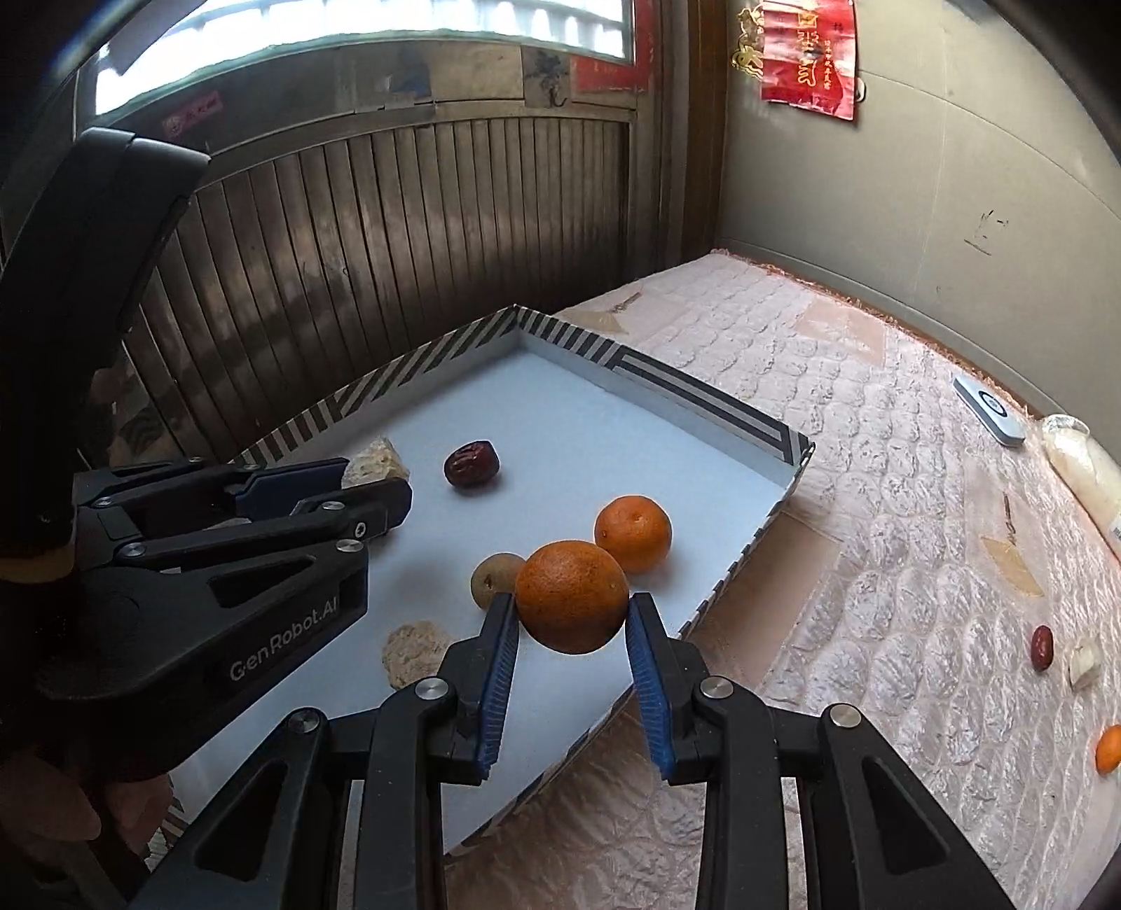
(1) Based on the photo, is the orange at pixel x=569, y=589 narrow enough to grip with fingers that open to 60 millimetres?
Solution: Yes
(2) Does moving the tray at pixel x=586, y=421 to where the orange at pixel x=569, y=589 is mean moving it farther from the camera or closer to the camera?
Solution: Closer
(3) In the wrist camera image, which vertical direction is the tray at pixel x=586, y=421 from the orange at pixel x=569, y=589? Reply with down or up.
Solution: Up
